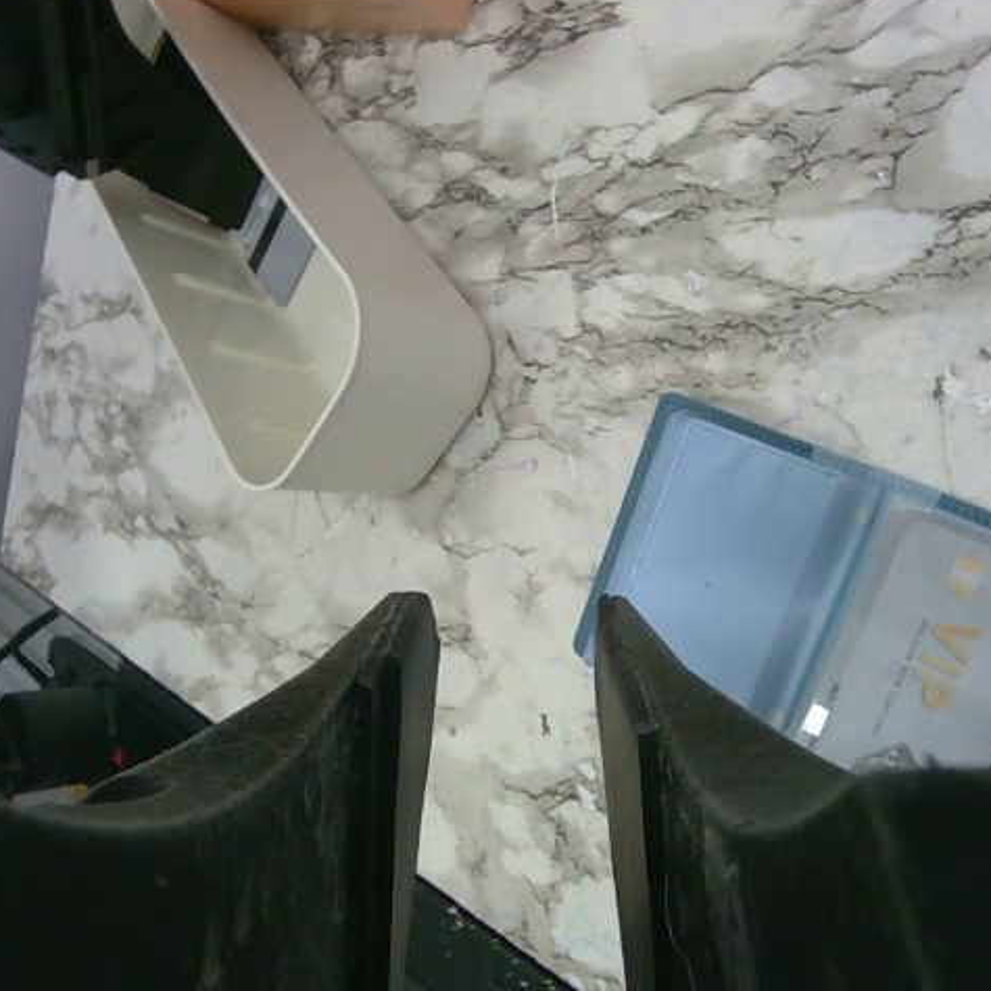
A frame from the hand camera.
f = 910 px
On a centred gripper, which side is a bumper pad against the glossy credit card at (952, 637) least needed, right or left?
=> left
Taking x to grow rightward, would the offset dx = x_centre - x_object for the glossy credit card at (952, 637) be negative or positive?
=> negative
